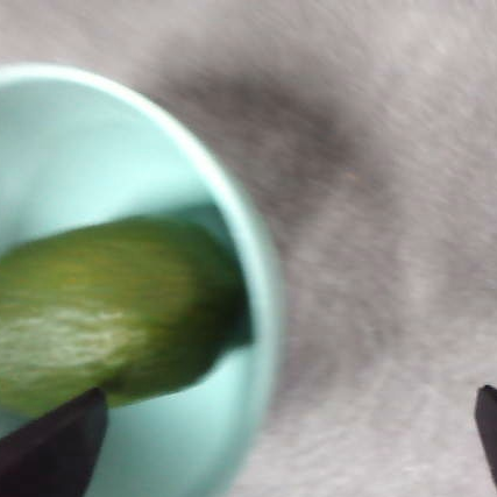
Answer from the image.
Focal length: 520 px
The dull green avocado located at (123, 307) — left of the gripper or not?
yes
